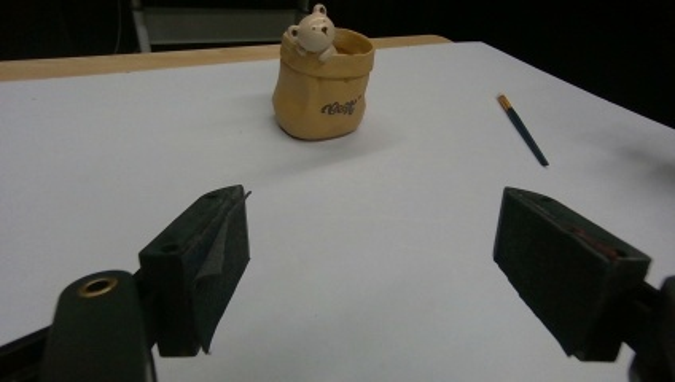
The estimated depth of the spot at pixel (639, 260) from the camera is 2.5 inches.
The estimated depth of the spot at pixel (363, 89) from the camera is 12.0 inches.
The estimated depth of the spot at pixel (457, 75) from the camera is 19.3 inches.
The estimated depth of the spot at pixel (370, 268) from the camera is 8.4 inches.
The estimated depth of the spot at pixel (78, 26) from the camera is 52.9 inches.
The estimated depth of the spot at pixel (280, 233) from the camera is 8.8 inches.
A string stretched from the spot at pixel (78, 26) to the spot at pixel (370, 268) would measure 66.3 inches.
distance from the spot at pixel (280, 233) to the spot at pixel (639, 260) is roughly 7.3 inches
